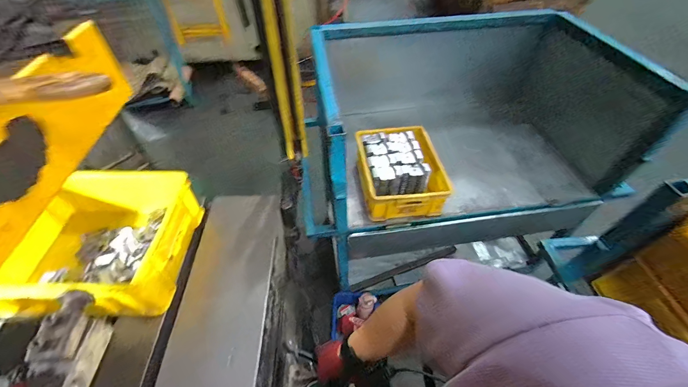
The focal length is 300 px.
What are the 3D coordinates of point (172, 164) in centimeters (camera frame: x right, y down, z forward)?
(-119.7, -19.9, 209.2)

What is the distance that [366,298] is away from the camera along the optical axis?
131.7cm

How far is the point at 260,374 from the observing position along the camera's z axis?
52.9 centimetres

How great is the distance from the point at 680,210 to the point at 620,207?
1.828ft

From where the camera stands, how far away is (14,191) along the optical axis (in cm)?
24.6

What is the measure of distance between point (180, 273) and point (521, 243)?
153.2 centimetres

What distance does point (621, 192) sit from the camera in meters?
1.144

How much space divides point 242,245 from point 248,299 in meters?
0.115

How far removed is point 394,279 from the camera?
1.455 meters

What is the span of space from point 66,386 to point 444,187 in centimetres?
99.1

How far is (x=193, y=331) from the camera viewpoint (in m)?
0.555

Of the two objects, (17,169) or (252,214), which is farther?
(252,214)

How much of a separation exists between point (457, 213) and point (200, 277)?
84.8 cm

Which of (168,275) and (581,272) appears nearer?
(168,275)

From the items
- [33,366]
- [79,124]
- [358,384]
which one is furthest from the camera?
[358,384]

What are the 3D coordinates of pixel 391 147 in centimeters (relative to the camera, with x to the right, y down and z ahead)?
(17.2, -16.6, 107.7)

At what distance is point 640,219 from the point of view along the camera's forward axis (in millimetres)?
693

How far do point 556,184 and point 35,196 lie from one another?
1.372m

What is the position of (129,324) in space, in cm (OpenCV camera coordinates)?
(-40.0, 24.4, 55.9)

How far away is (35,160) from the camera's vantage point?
0.263 m

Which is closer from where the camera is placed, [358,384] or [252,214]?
[358,384]

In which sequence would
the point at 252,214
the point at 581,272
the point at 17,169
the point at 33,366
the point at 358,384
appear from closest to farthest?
the point at 17,169
the point at 33,366
the point at 358,384
the point at 252,214
the point at 581,272

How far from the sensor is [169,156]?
2.067 m
